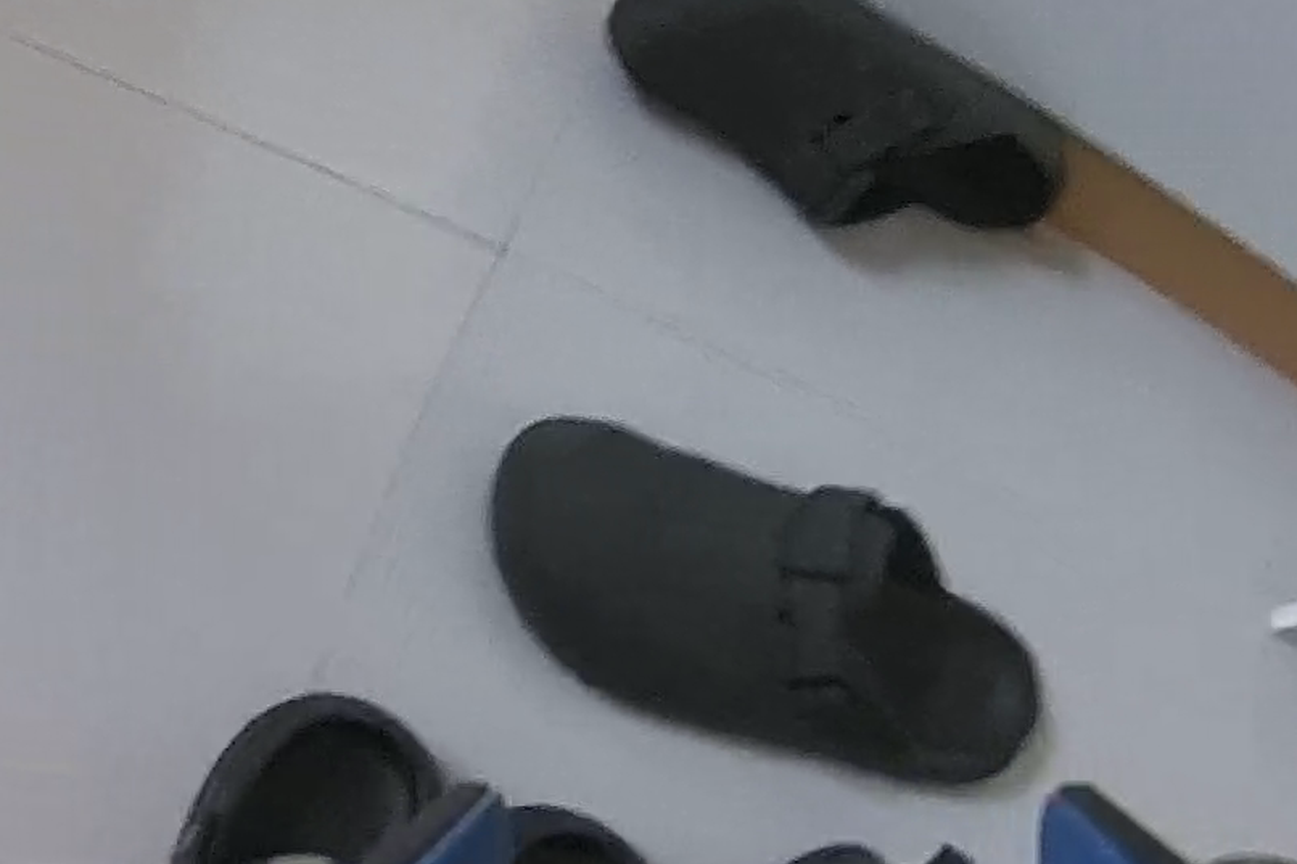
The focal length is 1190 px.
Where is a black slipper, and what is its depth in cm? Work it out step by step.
Position in the image: (697, 592)
Edges: (729, 732), (794, 493)
Size in the image = √((794 - 729)² + (732 - 493)²) = 248 px
True size ≈ 11.0 cm
Depth = focal length · true size / size in the image = 1190 · 11.0 / 248 = 52.8 cm
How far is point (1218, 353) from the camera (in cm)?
82.6
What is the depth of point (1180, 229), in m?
0.746
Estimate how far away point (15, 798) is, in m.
0.405
